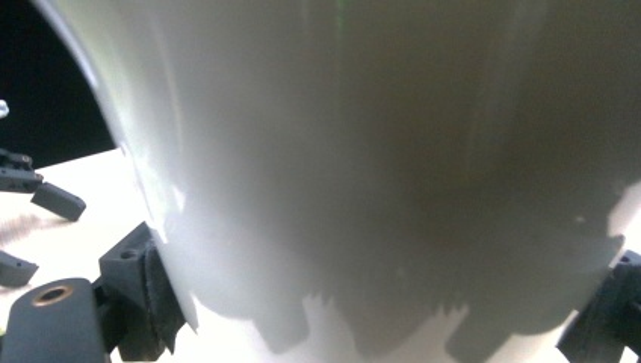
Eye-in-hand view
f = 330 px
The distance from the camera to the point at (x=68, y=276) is 25.7 centimeters.
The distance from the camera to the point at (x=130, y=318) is 7.0 centimeters.
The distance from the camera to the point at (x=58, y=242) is 29.2 centimeters.
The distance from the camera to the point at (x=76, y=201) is 30.7 centimeters.
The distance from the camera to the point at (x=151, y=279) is 6.9 centimeters.
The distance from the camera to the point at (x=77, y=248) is 28.5 centimeters.
